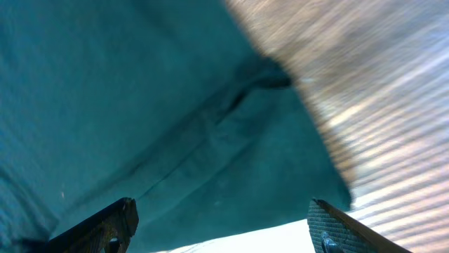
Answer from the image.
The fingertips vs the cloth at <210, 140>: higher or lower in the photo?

The fingertips are lower in the photo.

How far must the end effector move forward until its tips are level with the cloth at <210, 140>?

In the pointing direction, the distance still to close between the jaws and the cloth at <210, 140> is 0.071 meters.

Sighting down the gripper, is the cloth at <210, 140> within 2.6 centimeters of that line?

Yep.

